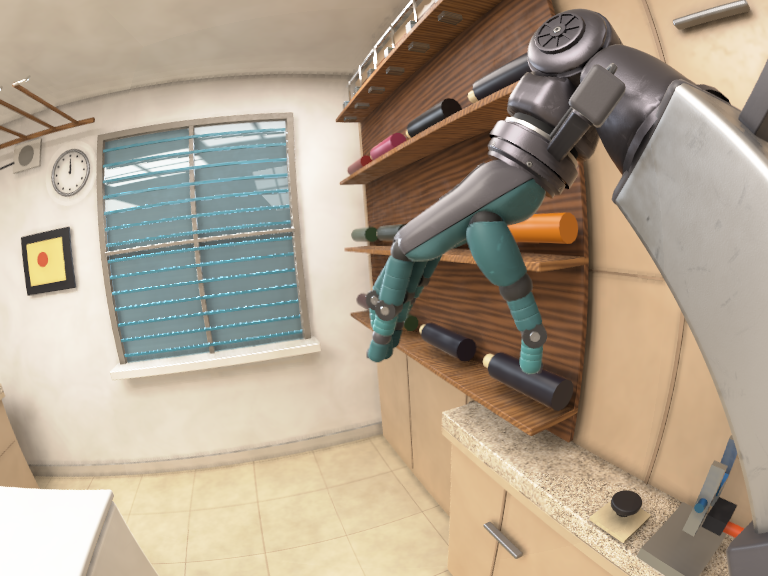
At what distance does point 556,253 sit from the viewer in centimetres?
83.5

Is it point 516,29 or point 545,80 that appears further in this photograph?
point 516,29

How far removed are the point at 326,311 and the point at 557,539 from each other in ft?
6.458

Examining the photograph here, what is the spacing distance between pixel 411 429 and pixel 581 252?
1.623 meters

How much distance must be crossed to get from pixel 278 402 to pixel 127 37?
244.7 centimetres

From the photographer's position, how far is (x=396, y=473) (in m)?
2.128

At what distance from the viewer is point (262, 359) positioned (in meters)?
2.091

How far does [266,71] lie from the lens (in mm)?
1979

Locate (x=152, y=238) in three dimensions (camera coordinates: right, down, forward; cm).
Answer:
(-141.5, -30.2, 185.2)

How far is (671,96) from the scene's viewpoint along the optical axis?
0.330 ft

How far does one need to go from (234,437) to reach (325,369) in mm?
846

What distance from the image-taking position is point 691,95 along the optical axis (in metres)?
0.091

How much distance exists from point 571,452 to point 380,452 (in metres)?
1.803

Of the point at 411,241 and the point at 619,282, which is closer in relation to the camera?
the point at 411,241

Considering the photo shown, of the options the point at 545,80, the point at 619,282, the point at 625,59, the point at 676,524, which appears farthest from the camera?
the point at 619,282

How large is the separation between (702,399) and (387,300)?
742 mm

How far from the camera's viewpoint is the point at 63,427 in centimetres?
173.0

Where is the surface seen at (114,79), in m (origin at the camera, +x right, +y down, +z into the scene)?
(-1.670, -1.292, 1.496)

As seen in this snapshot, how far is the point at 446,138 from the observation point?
1099 millimetres

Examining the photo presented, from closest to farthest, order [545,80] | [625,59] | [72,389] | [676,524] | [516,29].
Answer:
1. [625,59]
2. [545,80]
3. [676,524]
4. [516,29]
5. [72,389]

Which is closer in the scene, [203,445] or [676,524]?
[676,524]

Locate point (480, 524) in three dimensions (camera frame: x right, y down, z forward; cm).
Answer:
(33.3, 81.6, 101.4)

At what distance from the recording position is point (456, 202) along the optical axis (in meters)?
0.214
